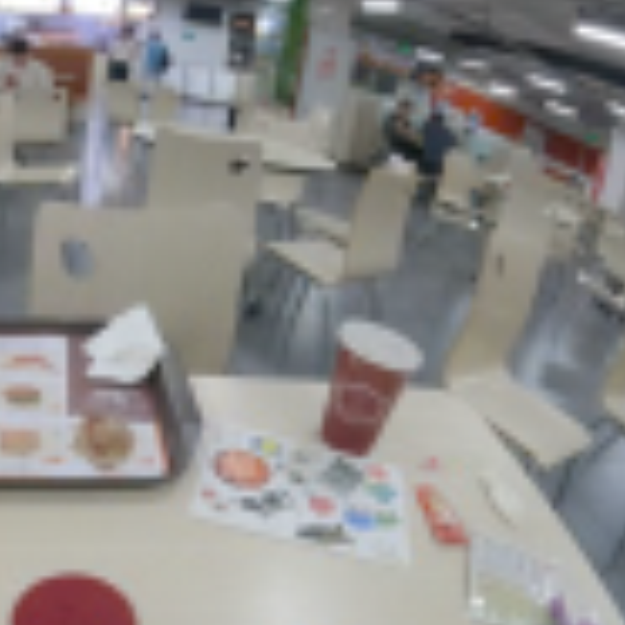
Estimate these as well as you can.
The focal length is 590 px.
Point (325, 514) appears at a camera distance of 0.53 metres.
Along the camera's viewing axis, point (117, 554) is 0.41 metres out.
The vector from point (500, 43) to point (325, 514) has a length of 8.10 metres.
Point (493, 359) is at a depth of 1.78 metres.
